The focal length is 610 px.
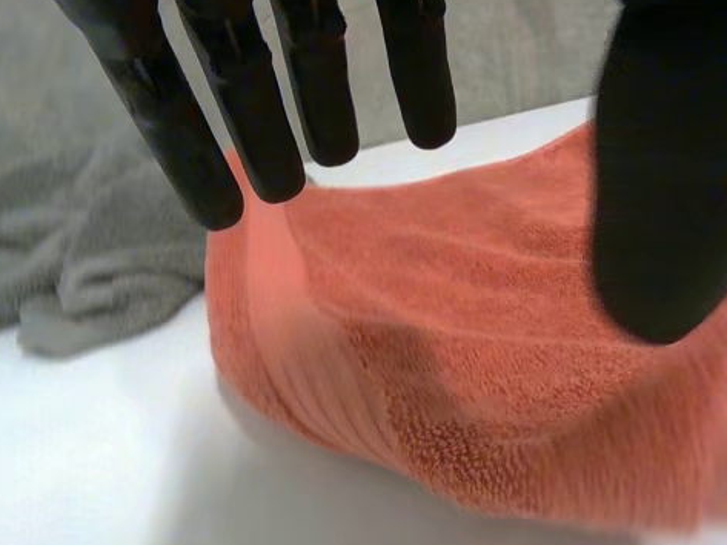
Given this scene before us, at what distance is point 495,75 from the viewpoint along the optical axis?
0.663m

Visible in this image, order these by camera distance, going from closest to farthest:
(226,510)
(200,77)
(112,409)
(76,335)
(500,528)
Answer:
1. (500,528)
2. (226,510)
3. (112,409)
4. (76,335)
5. (200,77)

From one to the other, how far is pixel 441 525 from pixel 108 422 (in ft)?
0.533

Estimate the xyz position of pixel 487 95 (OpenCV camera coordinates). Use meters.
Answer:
(0.140, -0.199, 0.671)

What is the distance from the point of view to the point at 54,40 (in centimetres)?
60.1

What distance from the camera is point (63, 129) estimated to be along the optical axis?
0.634 metres

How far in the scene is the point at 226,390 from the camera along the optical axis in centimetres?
26.8

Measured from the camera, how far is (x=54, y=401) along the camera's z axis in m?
0.295

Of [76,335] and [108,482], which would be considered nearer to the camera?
[108,482]

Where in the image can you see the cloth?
(529, 367)

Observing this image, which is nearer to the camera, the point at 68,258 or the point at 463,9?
the point at 68,258

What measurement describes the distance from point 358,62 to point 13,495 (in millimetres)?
524

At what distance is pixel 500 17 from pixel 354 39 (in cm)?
16.0

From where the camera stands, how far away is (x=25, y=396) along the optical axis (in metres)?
0.306

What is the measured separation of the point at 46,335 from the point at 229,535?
0.667ft

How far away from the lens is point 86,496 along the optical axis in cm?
22.6

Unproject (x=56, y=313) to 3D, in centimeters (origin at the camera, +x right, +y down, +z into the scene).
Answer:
(-17.0, 2.3, 34.6)

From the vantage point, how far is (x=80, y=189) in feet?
1.421
